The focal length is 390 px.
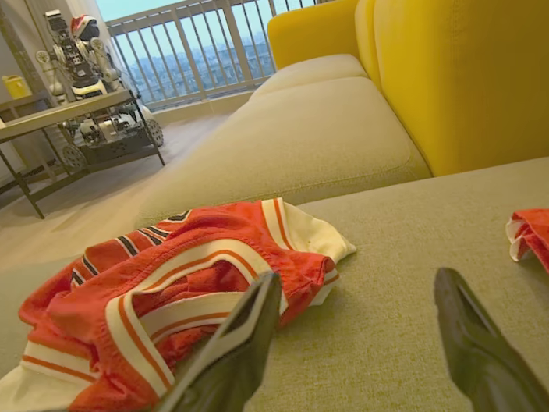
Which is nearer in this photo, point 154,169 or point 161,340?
point 161,340

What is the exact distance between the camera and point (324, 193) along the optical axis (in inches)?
25.98

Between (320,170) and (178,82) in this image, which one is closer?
(320,170)

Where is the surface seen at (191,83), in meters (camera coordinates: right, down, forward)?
(-0.770, -1.163, 4.083)

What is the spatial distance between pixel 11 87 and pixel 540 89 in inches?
131.49

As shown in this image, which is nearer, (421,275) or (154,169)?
(421,275)

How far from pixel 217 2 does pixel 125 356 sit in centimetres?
402.4

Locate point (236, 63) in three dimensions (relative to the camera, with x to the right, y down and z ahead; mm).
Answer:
(-332, -1334, 3939)

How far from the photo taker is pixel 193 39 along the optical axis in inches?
154.63

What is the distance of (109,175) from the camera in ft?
8.868

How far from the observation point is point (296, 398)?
0.702ft

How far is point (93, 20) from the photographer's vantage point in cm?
340.7

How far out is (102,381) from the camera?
0.237m

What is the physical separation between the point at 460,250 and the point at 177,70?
4.122 metres

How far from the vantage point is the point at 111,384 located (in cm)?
23.6

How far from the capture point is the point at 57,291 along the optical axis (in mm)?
332

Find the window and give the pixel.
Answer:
(194, 6)

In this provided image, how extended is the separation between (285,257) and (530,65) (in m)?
0.473
